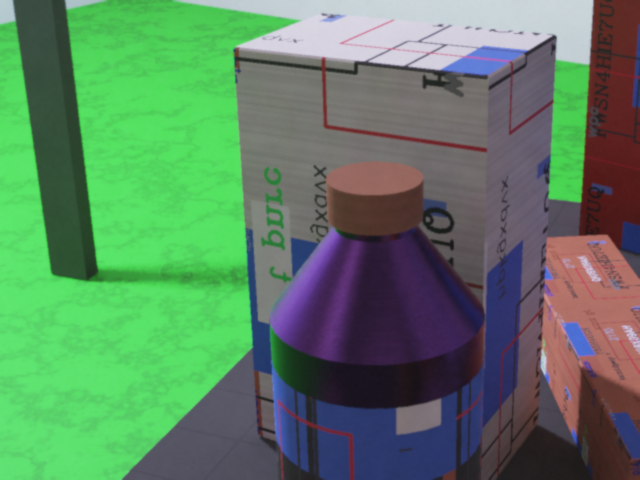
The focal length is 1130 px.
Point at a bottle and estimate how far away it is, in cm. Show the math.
Location: (377, 344)
Edge pixels: (270, 321), (484, 321)
Size in the image = 484 - 270 = 214 px
True size ~ 6.8 cm
Depth = focal length * true size / size in the image = 1130 * 6.8 / 214 = 35.9 cm
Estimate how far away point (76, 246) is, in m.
2.10
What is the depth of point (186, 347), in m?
1.87
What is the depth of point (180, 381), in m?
1.77
